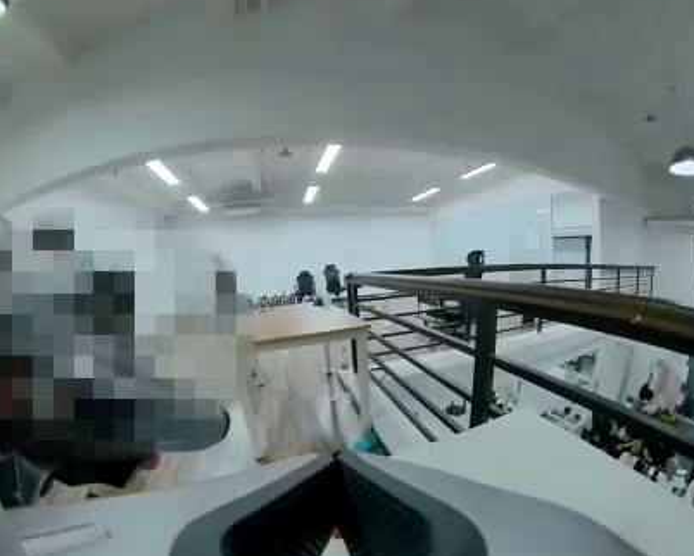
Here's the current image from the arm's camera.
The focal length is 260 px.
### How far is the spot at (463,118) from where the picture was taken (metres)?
Roughly 2.422 m.

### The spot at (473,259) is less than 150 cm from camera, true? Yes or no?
No.

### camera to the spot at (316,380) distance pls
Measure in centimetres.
Roughly 246.1 cm.

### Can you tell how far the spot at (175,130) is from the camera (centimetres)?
Roughly 176.3 cm.

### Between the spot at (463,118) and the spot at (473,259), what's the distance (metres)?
Roughly 1.525 m.

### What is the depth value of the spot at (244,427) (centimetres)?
Roughly 169.4 cm.

